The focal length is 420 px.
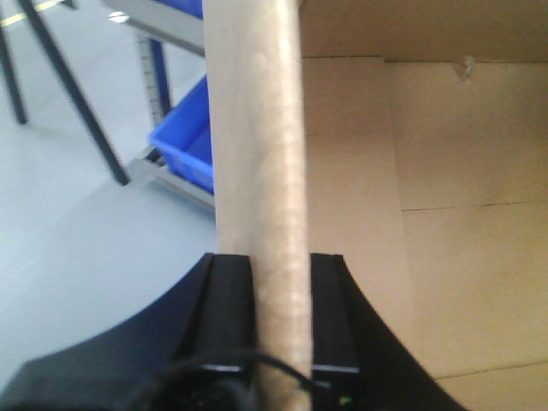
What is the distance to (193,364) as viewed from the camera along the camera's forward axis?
0.07m

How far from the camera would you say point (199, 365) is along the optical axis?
6.7 centimetres

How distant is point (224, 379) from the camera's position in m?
0.07

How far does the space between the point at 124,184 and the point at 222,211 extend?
4.366 feet

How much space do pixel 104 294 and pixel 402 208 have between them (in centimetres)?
115.2

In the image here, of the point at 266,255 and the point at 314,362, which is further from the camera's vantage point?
the point at 266,255

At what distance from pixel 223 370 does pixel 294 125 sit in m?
0.05

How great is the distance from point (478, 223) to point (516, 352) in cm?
10.3

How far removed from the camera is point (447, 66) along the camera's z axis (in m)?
0.37

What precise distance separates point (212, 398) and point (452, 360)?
0.31 meters

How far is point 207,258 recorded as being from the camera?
10.7 cm

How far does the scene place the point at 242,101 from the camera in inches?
4.37

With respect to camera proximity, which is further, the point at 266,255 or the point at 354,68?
the point at 354,68

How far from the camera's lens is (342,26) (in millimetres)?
288

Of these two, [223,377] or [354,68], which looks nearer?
[223,377]

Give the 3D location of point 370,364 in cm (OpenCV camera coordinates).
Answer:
(1.8, 3.1, 7.2)

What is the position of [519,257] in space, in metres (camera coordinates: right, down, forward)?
(0.210, 0.060, 0.349)

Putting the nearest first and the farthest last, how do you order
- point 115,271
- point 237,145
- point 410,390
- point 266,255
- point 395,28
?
point 410,390
point 266,255
point 237,145
point 395,28
point 115,271

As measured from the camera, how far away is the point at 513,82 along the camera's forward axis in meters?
0.38

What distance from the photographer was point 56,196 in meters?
1.39

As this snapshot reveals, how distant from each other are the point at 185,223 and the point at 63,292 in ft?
1.36

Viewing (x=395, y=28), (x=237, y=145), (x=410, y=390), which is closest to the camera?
(x=410, y=390)

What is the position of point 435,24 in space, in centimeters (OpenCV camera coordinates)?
(12.3, -11.6, 30.5)
